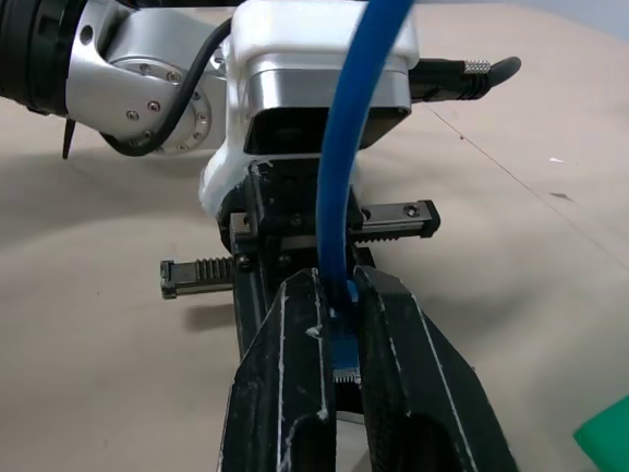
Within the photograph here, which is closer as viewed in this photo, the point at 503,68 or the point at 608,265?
the point at 503,68

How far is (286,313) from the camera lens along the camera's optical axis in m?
0.07

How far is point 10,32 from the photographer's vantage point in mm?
162

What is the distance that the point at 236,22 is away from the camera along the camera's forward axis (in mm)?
111

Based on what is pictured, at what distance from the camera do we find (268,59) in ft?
0.35

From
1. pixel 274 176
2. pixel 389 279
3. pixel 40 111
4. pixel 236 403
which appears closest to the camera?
pixel 236 403

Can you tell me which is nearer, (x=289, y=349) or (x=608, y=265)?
(x=289, y=349)

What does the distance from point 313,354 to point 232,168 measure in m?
0.09

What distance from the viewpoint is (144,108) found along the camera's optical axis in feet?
0.60

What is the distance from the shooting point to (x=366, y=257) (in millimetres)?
163

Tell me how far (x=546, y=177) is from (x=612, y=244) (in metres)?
0.06

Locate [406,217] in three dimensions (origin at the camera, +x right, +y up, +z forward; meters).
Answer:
(0.035, 0.007, 0.167)

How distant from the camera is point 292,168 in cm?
14.0

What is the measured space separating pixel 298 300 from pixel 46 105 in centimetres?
16.8

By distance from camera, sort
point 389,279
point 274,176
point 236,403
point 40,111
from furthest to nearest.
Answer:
point 40,111, point 274,176, point 389,279, point 236,403

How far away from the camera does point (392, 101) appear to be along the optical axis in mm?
108

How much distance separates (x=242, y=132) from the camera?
0.425ft

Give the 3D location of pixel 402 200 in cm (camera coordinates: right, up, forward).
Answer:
(4.8, 2.0, 23.6)

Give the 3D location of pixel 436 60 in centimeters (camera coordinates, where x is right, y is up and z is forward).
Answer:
(3.5, 5.1, 12.5)

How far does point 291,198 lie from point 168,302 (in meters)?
0.07

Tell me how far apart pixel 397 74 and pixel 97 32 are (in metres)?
0.13

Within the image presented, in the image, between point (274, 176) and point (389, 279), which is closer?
point (389, 279)

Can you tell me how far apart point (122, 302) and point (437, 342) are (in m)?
0.13
